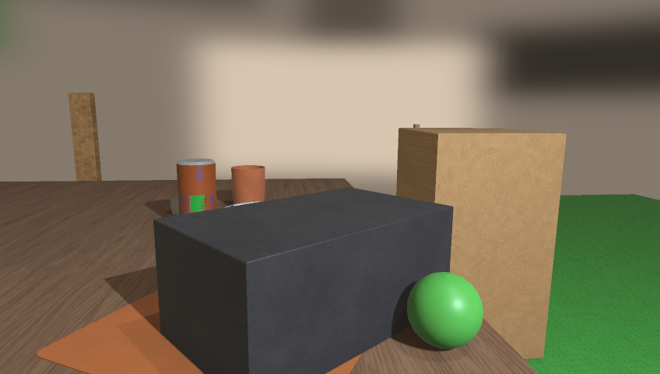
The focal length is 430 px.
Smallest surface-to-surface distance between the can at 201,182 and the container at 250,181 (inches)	4.4 inches
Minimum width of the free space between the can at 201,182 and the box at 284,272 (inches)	11.7 inches
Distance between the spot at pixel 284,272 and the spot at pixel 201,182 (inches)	19.0 inches
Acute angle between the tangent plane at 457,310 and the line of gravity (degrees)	26°
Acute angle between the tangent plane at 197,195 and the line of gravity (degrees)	0°
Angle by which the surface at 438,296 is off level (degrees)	49°
